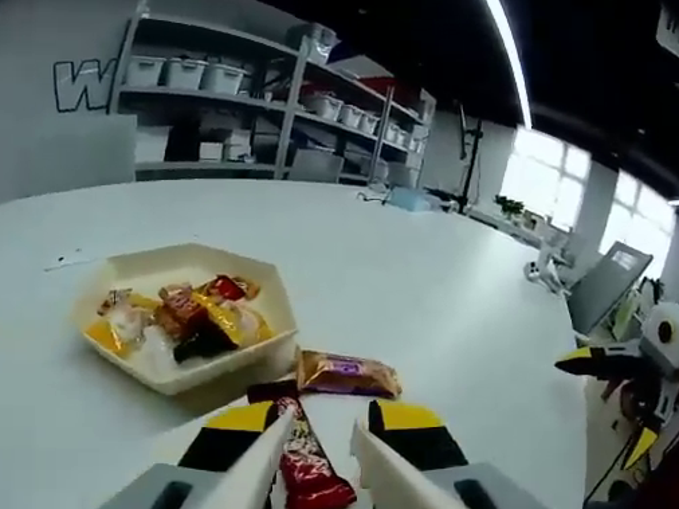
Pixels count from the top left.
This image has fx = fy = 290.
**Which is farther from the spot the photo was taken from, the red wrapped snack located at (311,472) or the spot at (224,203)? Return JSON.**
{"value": "spot at (224,203)"}

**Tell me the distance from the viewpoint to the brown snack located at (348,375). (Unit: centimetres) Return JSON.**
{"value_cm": 19.6}

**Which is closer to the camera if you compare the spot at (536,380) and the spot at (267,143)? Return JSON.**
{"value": "spot at (536,380)"}

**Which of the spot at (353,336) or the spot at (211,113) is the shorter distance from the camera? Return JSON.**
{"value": "spot at (353,336)"}

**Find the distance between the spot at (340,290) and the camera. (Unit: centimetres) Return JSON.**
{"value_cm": 35.7}

